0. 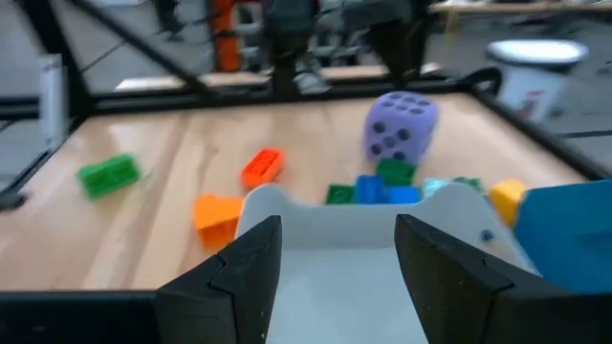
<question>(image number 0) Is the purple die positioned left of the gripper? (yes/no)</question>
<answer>no</answer>
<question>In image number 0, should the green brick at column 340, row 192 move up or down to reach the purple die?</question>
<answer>up</answer>
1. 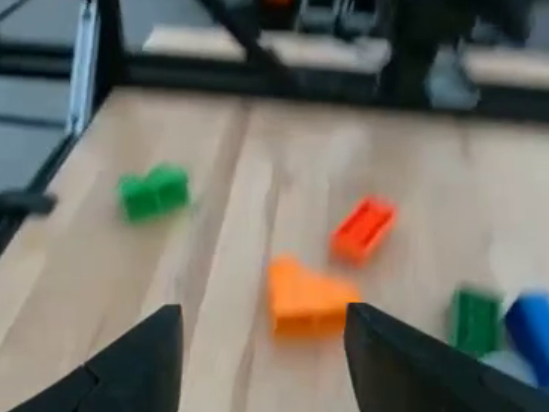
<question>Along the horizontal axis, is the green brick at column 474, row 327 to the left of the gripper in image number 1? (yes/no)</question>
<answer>no</answer>
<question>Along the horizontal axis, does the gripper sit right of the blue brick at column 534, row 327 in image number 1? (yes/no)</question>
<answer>no</answer>
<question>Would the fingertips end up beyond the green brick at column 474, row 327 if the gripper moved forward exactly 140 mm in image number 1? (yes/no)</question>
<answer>no</answer>
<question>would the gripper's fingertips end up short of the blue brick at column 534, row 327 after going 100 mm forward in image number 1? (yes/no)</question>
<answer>yes</answer>
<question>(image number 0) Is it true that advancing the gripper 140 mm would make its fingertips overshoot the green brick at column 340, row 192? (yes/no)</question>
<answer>no</answer>
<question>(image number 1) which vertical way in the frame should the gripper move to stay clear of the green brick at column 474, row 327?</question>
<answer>up</answer>
